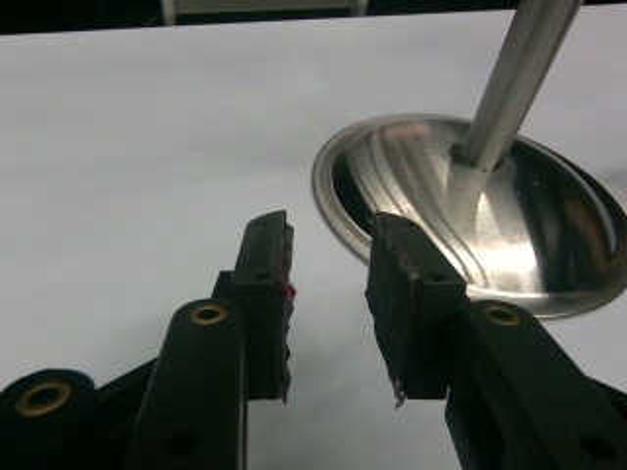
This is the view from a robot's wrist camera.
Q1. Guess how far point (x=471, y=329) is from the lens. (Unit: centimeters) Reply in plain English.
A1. Along the camera's viewing axis, point (x=471, y=329) is 6.7cm out.

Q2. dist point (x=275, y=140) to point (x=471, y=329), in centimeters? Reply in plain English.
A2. The real-world distance between point (x=275, y=140) and point (x=471, y=329) is approximately 18.2cm.

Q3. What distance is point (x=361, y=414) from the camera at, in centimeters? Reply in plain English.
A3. From the lens, point (x=361, y=414) is about 12.6cm away.

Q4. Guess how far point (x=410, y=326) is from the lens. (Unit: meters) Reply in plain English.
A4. Point (x=410, y=326) appears at a camera distance of 0.075m.

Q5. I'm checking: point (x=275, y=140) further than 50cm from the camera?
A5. No.

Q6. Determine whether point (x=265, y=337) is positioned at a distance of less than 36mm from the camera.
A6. No.

